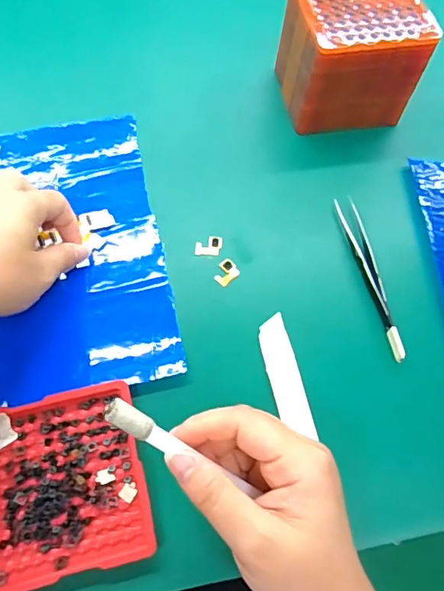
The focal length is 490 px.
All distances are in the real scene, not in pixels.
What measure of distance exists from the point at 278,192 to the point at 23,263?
19.5cm

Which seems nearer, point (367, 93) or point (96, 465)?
point (96, 465)

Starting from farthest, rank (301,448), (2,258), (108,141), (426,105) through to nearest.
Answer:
1. (426,105)
2. (108,141)
3. (2,258)
4. (301,448)

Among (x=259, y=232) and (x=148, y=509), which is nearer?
(x=148, y=509)

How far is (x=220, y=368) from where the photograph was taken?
313 millimetres

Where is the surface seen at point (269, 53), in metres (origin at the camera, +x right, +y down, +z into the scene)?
(0.042, -0.213, 0.443)

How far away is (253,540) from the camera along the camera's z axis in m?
0.206

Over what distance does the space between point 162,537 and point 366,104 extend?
33.6 cm

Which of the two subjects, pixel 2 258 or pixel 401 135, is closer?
pixel 2 258

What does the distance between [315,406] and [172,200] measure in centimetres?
18.1

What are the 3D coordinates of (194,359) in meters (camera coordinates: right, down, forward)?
(-0.018, 0.041, 0.314)

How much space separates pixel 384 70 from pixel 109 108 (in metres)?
0.216

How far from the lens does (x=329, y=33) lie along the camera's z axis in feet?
1.130

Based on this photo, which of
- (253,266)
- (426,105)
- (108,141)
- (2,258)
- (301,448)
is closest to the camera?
(301,448)

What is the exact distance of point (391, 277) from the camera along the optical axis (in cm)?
33.7

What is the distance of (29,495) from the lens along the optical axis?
0.270m

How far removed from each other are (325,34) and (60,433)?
0.314 metres

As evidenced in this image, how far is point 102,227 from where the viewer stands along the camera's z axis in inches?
14.03

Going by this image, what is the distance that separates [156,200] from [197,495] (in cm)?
22.5

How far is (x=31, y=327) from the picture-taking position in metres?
0.326

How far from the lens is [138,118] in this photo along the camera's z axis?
40.6 centimetres

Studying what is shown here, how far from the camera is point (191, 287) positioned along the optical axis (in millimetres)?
337

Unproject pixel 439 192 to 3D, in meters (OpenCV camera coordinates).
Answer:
(0.166, -0.079, 0.380)
